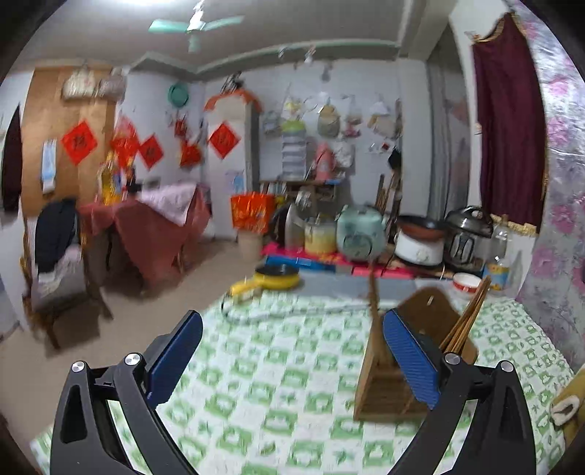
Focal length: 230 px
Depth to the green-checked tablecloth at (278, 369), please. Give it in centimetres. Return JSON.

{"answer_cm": 35.7}

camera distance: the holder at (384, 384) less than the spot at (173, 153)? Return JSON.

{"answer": true}

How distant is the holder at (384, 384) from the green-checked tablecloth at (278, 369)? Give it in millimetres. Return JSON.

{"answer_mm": 201}

